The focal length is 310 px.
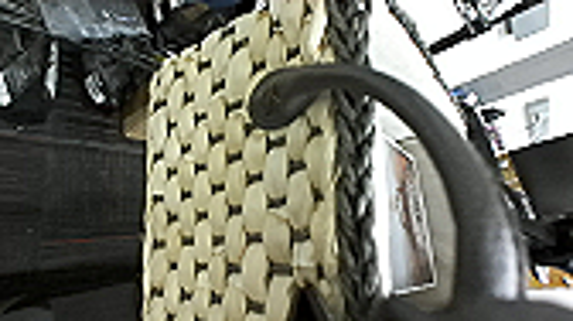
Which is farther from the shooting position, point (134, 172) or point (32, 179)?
point (134, 172)

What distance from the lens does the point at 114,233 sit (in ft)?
3.107

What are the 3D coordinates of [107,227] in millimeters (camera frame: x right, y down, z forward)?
(-538, 179, 936)

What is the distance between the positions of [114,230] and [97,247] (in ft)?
0.224

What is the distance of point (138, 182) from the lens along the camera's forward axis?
41.33 inches

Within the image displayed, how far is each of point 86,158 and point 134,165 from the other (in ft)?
0.490

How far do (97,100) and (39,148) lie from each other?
24.4 centimetres

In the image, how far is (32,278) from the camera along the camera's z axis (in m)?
0.768

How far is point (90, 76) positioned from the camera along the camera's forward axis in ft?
3.348

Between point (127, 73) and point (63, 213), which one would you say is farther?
point (127, 73)

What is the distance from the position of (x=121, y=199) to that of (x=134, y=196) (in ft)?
0.152

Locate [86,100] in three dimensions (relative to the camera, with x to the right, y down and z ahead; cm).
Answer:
(-63.8, -22.3, 99.3)

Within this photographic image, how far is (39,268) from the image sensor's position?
784mm

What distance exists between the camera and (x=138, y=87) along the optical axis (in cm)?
112.2

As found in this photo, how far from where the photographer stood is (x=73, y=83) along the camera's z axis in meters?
0.974

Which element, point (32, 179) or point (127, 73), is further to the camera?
point (127, 73)

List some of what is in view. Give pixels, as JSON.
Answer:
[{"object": "basket", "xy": [250, 192]}]

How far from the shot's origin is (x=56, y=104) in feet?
2.999
